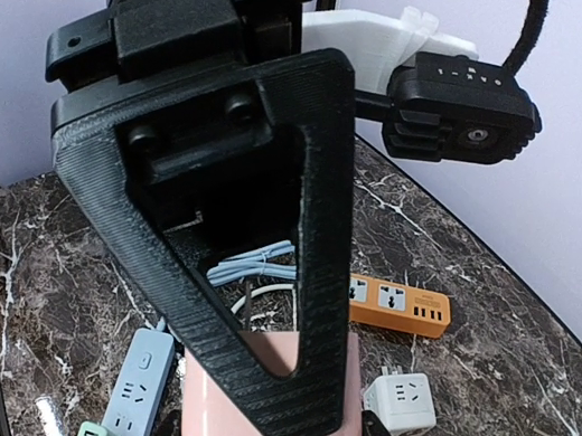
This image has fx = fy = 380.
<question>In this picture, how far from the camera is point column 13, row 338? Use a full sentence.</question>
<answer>The distance from the camera to point column 13, row 338 is 359 mm.</answer>
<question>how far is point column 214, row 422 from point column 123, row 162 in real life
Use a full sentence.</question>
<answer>As the crow flies, point column 123, row 162 to point column 214, row 422 is 56 mm.</answer>
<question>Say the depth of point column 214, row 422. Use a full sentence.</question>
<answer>The distance from the camera to point column 214, row 422 is 69 mm.</answer>
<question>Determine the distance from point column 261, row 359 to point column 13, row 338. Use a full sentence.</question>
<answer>The real-world distance between point column 261, row 359 and point column 13, row 338 is approximately 443 mm.</answer>
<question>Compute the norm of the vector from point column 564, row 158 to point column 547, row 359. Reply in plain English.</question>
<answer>Straight-line distance, point column 564, row 158 to point column 547, row 359: 283 mm.</answer>
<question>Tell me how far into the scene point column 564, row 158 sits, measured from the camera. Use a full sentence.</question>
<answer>Point column 564, row 158 is at a depth of 450 mm.</answer>
